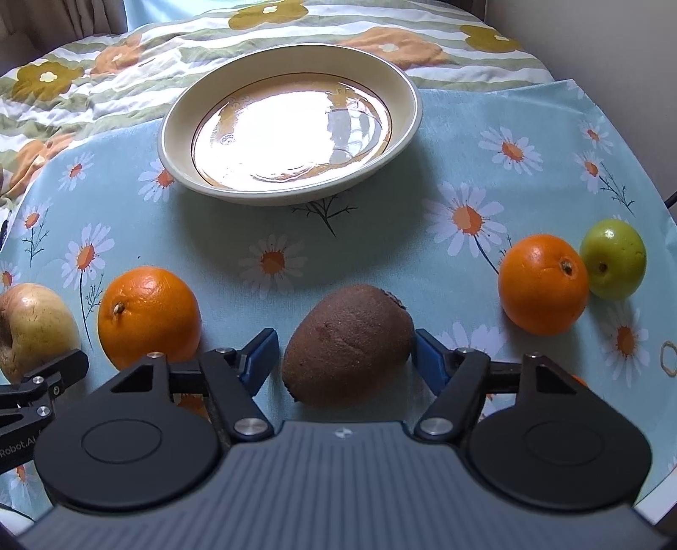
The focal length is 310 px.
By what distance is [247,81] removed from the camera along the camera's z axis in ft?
0.84

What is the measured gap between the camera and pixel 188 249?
0.19 metres

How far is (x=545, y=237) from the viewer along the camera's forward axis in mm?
148

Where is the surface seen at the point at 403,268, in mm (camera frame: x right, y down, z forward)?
(36, 5, 182)

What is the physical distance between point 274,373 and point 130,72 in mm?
1016

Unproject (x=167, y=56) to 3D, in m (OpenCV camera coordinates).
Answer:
(-0.512, -0.595, 0.676)

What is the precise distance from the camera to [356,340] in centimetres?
11.7

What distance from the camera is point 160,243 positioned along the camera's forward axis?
19.2 cm

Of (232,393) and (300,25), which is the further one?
(300,25)

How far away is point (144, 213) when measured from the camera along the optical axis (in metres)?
0.20

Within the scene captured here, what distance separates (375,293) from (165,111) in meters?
0.69

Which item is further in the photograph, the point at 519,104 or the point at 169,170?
the point at 519,104

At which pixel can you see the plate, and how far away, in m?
[292, 127], 0.231 m

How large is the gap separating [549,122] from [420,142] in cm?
16.6

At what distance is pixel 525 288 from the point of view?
5.53 inches

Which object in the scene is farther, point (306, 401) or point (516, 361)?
point (516, 361)

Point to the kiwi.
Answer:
(349,345)

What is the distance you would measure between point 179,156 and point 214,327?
0.408 feet

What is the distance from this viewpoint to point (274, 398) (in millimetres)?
148
